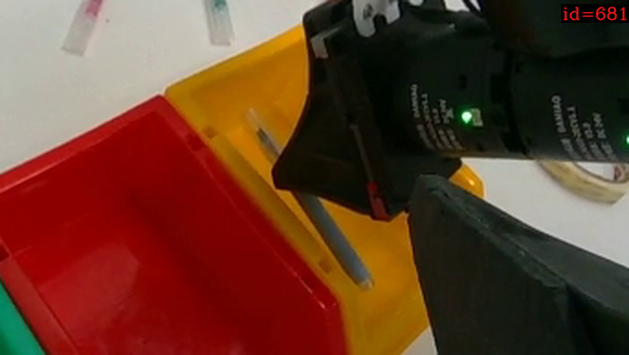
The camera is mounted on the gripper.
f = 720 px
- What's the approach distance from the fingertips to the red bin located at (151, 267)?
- 104 mm.
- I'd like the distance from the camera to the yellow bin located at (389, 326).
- 368 mm.
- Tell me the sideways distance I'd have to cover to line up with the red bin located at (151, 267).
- Left by 32 mm.
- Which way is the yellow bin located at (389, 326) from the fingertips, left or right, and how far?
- Right by 93 mm.
